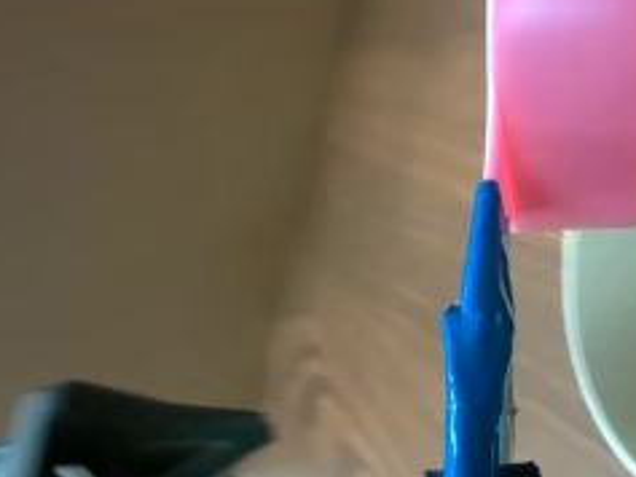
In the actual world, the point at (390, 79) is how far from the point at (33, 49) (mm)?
360 millimeters
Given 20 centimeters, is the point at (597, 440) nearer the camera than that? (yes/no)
No
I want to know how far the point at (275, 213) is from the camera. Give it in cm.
100.0 centimeters
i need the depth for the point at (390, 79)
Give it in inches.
31.6 inches
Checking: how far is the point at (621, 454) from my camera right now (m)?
0.251 meters
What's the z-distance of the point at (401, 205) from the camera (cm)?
73.1 centimeters
